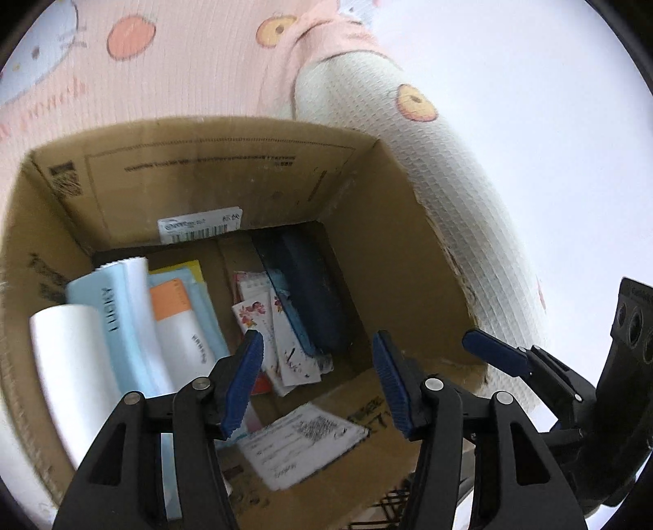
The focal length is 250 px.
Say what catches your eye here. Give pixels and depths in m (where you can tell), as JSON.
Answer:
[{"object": "blue denim case", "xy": [312, 285], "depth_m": 0.274}, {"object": "white roll", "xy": [69, 359]}, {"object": "orange-and-white tube", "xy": [180, 322], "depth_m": 0.142}, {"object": "open cardboard box", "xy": [253, 179], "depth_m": 0.185}]

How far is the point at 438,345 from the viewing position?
20.8cm

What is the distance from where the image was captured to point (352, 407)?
0.621 feet

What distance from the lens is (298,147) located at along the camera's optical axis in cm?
18.0

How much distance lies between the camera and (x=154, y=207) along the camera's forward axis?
5.91 inches

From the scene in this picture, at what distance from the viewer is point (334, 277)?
287 mm

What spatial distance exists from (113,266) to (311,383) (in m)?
0.23

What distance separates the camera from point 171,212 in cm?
16.5

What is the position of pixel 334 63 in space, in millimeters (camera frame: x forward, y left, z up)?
(225, -14, 252)

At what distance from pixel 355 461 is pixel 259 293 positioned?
0.653ft

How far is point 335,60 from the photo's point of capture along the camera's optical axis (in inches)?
8.73

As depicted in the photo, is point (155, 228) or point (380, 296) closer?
point (155, 228)

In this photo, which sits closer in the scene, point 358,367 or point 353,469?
point 353,469

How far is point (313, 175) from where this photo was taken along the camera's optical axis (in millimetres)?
218

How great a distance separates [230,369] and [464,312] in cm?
18.4

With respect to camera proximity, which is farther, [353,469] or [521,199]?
[521,199]

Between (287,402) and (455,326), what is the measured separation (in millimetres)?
188

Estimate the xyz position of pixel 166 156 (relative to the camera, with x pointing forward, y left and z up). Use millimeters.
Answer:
(122, 98, 72)
